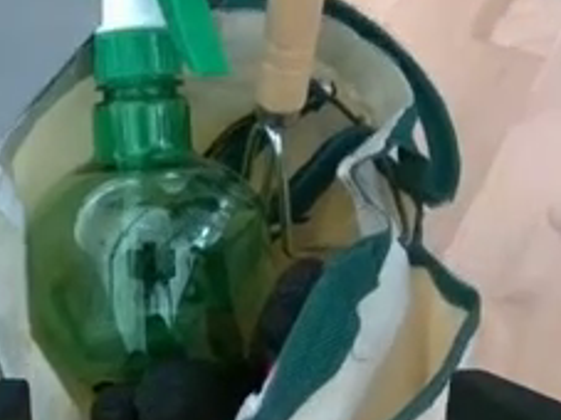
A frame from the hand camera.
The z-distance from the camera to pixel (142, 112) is 8.5 inches.
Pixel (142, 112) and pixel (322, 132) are 3.1 inches apart.
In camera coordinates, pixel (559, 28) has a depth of 19.8 inches.
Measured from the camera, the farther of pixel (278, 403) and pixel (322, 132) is pixel (322, 132).
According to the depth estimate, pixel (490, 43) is 19.4 inches from the camera.
